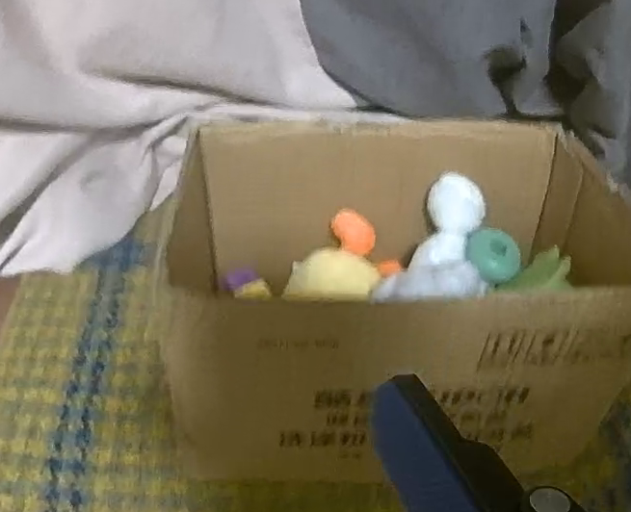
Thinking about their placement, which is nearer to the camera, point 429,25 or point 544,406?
point 544,406

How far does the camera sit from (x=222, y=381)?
25.2cm

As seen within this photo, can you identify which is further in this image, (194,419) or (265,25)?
(265,25)

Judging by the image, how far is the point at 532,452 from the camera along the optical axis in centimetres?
30.2

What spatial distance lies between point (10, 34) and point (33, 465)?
296 mm

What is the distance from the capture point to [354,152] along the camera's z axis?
0.346 m

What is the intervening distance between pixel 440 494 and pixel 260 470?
0.764 feet

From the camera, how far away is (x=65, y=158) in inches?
17.95

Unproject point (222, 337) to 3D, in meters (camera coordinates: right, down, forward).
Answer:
(-0.037, 0.033, 0.234)

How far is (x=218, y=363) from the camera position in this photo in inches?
9.62

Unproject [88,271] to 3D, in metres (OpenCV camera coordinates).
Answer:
(-0.185, 0.014, 0.459)

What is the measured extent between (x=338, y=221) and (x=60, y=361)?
21.4 cm

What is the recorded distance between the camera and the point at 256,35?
476 millimetres

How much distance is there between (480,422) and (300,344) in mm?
109

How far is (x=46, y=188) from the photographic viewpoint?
45.5cm

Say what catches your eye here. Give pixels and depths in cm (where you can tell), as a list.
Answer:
- cardboard box [334, 351]: 24.0 cm
- teal ring [496, 256]

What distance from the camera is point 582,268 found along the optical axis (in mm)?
326

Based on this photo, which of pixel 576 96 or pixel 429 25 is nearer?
pixel 429 25
